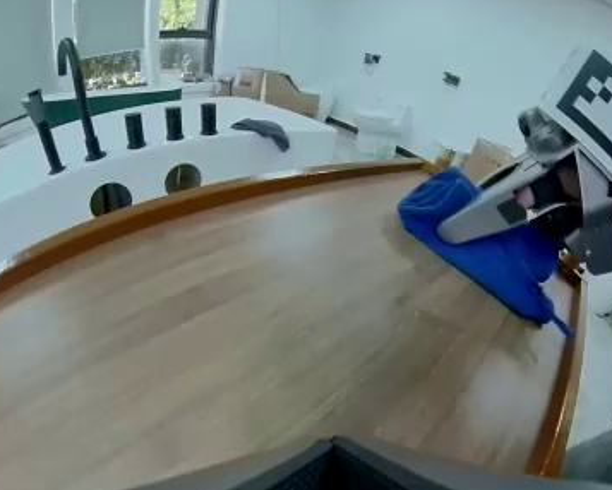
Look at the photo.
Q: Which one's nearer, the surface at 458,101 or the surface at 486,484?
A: the surface at 486,484
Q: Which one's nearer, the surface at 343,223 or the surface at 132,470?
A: the surface at 132,470
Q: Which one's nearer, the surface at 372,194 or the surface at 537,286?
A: the surface at 537,286
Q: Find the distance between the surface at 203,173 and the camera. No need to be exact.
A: about 75 centimeters
